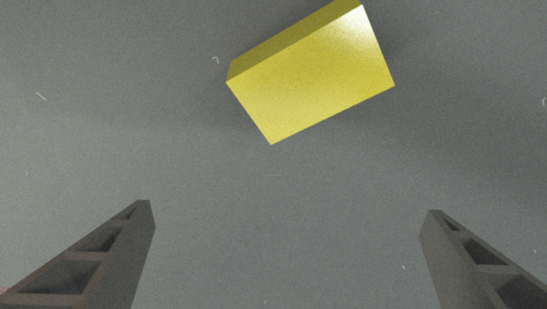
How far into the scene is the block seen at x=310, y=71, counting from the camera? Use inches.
5.6 inches

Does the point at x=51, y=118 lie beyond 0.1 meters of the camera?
Yes

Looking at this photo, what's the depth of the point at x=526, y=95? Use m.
0.174 meters

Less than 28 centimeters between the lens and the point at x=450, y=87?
Yes

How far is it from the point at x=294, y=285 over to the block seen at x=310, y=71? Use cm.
19.0 centimeters

